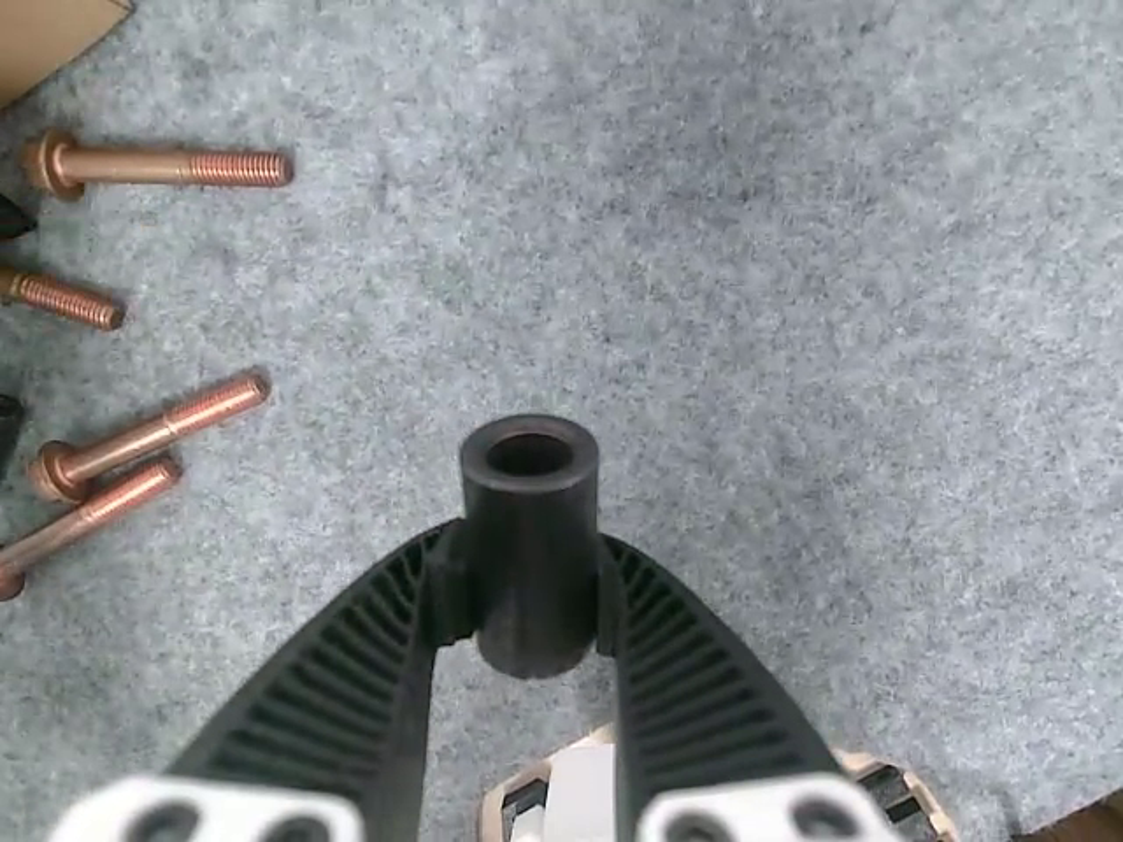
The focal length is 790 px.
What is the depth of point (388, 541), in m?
0.250
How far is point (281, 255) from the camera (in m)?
0.243
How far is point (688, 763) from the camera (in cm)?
8.4
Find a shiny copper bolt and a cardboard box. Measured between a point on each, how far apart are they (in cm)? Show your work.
Shiny copper bolt: pixel (60, 165), depth ≈ 23.1 cm
Cardboard box: pixel (44, 34), depth ≈ 22.0 cm
Difference across the image ≈ 3.4 cm
Depth difference = 23.1 − 22.0 = 1.1 cm
Total distance = √(difference across the image² + depth difference²) = √(3.4² + 1.1²) = 3.6 cm
